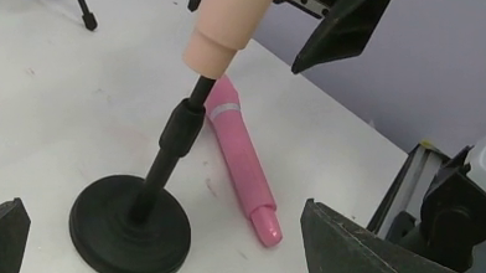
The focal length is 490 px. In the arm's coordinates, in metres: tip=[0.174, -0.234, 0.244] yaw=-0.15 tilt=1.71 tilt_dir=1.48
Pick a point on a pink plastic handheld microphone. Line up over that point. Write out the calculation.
Pink plastic handheld microphone: pixel (223, 109)
Going straight down, the gripper lands: below the picture
Offset right in the picture ≈ 0.128 m
Offset up in the picture ≈ 0.355 m
Picture right, in the arm's axes = (cos(yaw), sin(yaw)) = (cos(-0.15), sin(-0.15)) = (0.989, -0.149)
Picture up, in the arm's axes = (-sin(yaw), cos(yaw)) = (0.149, 0.989)
Move = offset right × picture right + offset up × picture up = 0.128 × (0.989, -0.149) + 0.355 × (0.149, 0.989) = (0.179, 0.332) m
Goal = tip + move = (0.174, -0.234) + (0.179, 0.332) = (0.353, 0.098) m
Length of the move = √(0.179² + 0.332²) = 0.377 m
Lined up already (within 0.02 m)? 0.377 ≥ 0.02, so no
